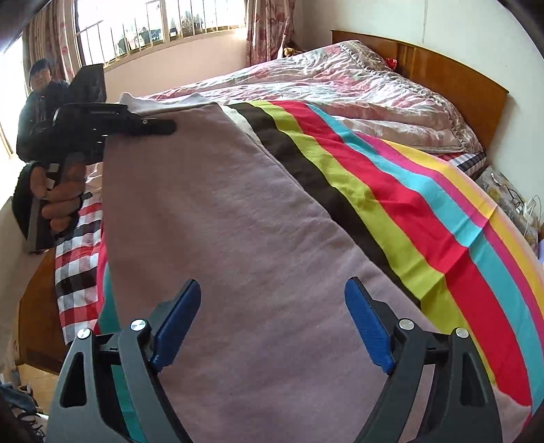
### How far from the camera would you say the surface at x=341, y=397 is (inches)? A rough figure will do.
4 inches.

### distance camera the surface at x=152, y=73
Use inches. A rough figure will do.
50 inches.

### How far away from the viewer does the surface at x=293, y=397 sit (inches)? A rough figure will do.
4 inches.

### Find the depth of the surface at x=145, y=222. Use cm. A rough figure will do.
16 centimeters.

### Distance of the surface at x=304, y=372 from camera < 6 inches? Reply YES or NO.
YES.

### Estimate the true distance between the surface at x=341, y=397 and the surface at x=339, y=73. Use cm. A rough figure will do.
148 centimeters.

